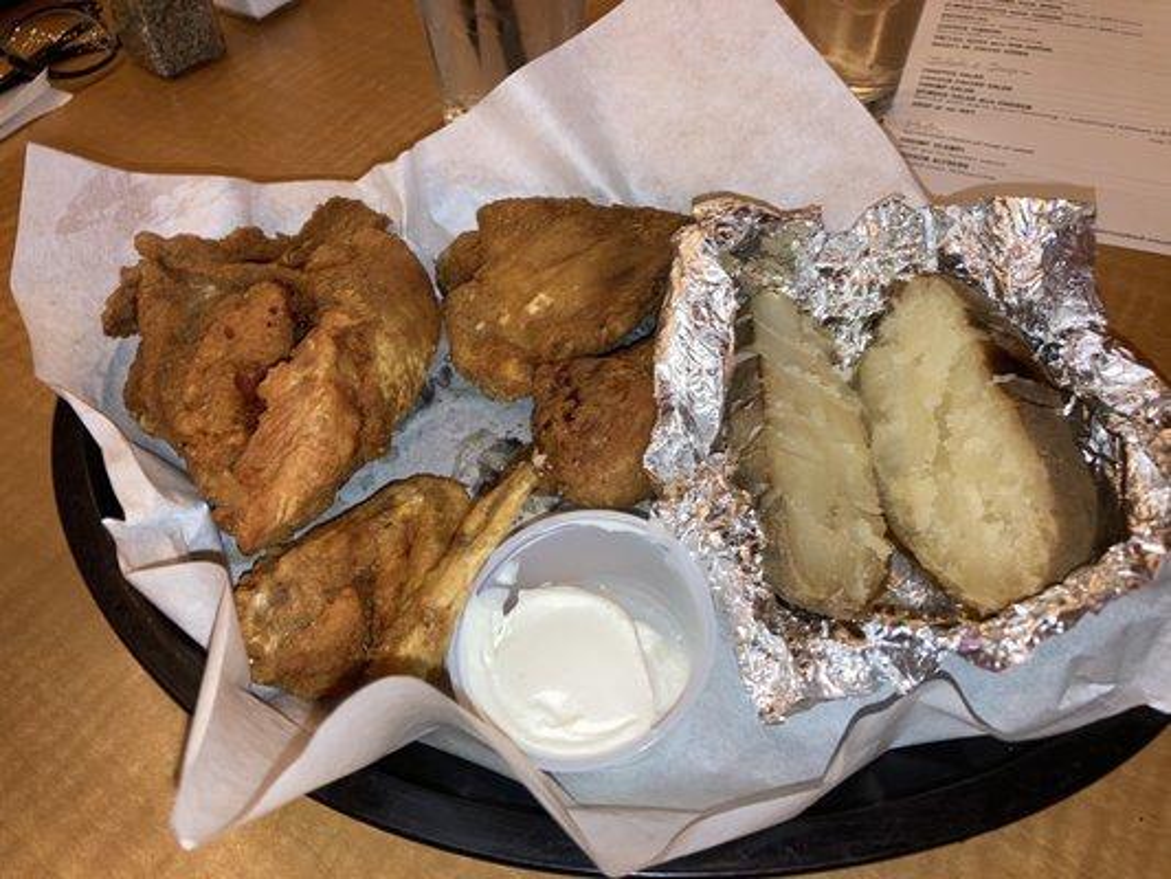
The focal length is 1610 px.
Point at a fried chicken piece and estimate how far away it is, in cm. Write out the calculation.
Pixel: (275, 357)
Edges: (187, 462), (389, 234)
Size in pixels = sqrt((389 - 187)^2 + (462 - 234)^2) = 305 px
Real size: about 9.1 cm
Depth = focal length * real size / size in pixels = 1610 * 9.1 / 305 = 48.0 cm
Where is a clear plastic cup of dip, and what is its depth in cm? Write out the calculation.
Pixel: (614, 576)
Edges: (462, 616), (710, 603)
Size in pixels = sqrt((710 - 462)^2 + (616 - 603)^2) = 248 px
Real size: about 7.1 cm
Depth = focal length * real size / size in pixels = 1610 * 7.1 / 248 = 46.1 cm
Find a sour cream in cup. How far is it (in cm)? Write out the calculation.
Pixel: (585, 638)
Edges: (486, 719), (686, 552)
Size in pixels = sqrt((686 - 486)^2 + (719 - 552)^2) = 261 px
Real size: about 7.2 cm
Depth = focal length * real size / size in pixels = 1610 * 7.2 / 261 = 44.4 cm
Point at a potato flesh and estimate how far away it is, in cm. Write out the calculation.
Pixel: (969, 458)
Edges: (895, 304), (1035, 590)
Size in pixels = sqrt((1035 - 895)^2 + (590 - 304)^2) = 318 px
Real size: about 8.7 cm
Depth = focal length * real size / size in pixels = 1610 * 8.7 / 318 = 44.0 cm
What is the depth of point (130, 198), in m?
0.53
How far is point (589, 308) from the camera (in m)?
0.50
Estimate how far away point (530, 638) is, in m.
0.44
